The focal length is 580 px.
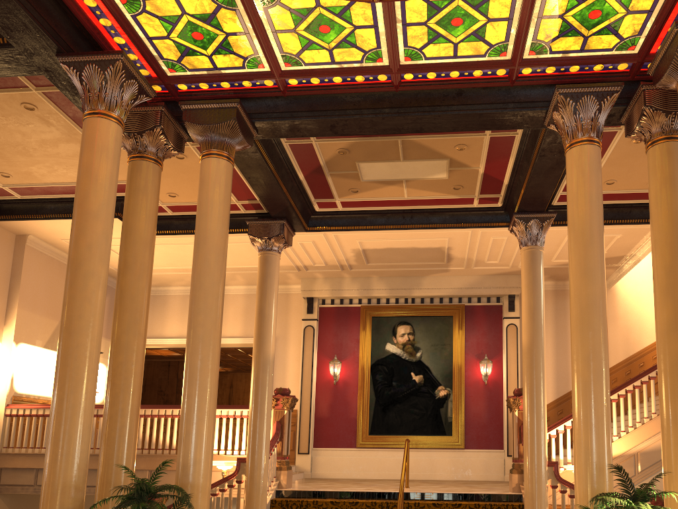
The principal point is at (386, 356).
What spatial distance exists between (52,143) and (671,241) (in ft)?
25.3

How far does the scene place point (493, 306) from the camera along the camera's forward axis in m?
13.9

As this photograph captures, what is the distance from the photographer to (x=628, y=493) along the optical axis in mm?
4671

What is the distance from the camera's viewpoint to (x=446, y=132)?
672cm

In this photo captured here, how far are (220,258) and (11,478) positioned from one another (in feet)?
24.6

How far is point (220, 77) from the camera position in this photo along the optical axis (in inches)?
243

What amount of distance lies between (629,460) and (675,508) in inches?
182

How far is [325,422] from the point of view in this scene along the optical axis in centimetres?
1383

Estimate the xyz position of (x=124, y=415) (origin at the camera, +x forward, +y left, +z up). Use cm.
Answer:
(588, 264, -59)

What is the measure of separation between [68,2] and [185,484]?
4528 mm

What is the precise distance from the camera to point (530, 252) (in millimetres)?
9008

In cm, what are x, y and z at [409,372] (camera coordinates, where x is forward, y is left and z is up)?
(1382, -61, -36)

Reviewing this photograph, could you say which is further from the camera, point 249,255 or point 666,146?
point 249,255

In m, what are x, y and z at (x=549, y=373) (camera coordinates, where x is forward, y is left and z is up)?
(13.78, -3.97, -0.39)

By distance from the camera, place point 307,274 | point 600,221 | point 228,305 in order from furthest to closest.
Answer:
1. point 228,305
2. point 307,274
3. point 600,221

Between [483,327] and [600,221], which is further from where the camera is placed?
[483,327]

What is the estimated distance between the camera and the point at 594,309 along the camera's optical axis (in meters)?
5.60

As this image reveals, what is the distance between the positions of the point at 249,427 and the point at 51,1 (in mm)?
5826

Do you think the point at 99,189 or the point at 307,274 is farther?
the point at 307,274

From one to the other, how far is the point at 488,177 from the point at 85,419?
6.23 metres

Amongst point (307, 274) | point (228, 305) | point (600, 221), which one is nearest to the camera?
point (600, 221)

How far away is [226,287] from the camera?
14.8 meters

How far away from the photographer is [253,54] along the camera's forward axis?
5.85 meters
